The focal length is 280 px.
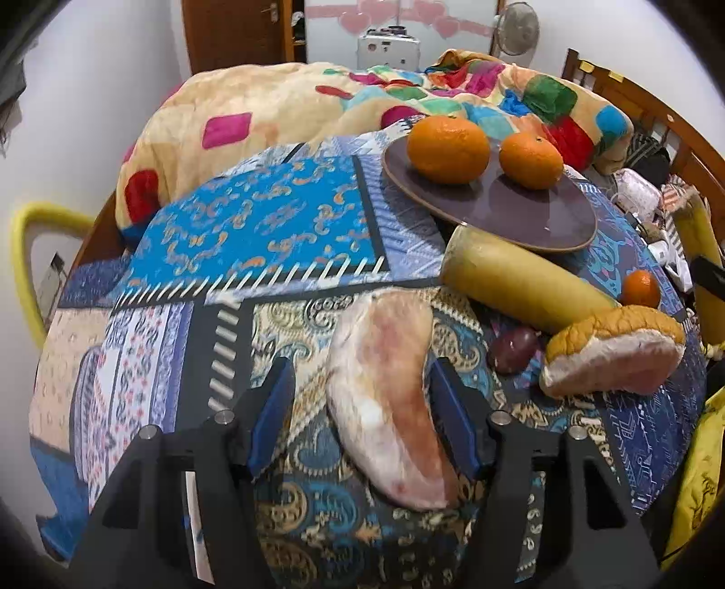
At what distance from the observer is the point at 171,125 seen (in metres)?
0.39

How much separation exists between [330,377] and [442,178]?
0.549 ft

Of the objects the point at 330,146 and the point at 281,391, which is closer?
the point at 281,391

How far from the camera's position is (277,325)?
13.7cm

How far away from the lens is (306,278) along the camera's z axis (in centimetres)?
15.5

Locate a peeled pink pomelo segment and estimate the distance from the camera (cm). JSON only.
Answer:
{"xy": [385, 399], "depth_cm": 9.4}

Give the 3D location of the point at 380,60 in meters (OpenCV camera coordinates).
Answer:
(0.097, -1.316, 1.173)

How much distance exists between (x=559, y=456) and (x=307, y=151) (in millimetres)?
400

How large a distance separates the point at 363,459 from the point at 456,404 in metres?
0.04

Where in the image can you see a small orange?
[641,288]

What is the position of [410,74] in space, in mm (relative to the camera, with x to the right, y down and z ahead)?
(174, -794, 779)

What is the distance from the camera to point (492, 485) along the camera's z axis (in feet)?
0.16

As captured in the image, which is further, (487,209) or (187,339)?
(487,209)

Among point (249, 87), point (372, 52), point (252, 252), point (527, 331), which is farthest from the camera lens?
point (372, 52)

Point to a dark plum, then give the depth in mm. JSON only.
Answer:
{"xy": [514, 349], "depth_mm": 116}

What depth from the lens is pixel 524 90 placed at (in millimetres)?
509

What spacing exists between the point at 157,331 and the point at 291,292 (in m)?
0.09

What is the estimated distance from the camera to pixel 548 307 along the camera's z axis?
11.4 cm

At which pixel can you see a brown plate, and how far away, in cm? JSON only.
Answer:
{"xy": [521, 213], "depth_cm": 19.0}

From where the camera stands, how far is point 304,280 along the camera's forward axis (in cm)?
15.5

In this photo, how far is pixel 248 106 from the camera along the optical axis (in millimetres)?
405
